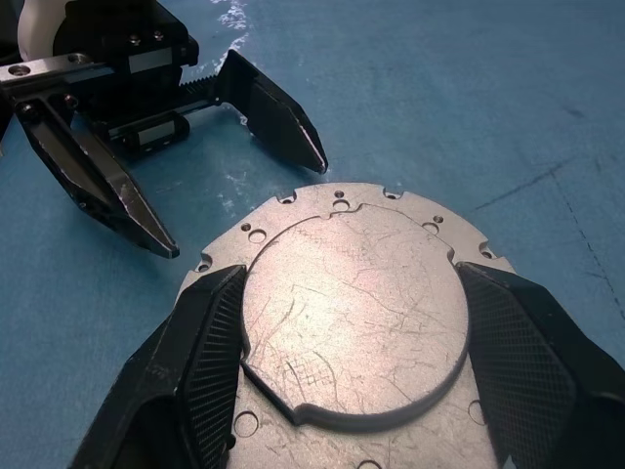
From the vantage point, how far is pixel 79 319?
0.146m

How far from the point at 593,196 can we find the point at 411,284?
0.141 meters

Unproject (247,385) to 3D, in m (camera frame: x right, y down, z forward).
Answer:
(-0.014, 0.034, 0.087)

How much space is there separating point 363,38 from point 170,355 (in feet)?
0.857

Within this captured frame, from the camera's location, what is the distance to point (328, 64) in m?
0.247

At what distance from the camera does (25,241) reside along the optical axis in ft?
0.549

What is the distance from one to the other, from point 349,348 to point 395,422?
0.018 meters

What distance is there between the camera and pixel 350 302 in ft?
0.314

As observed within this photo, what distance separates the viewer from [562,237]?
168 millimetres

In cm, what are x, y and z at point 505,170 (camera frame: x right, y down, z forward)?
(9.8, -3.2, 19.2)

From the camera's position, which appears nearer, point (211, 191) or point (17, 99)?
point (17, 99)

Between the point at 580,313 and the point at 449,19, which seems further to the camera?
the point at 449,19

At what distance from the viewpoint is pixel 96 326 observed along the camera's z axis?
0.144 meters

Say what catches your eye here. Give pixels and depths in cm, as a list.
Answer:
- lid (352, 323): 9.2 cm

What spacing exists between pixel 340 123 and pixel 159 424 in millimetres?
183

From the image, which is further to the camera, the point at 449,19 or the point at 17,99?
the point at 449,19

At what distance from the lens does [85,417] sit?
126 millimetres

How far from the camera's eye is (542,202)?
0.180 m
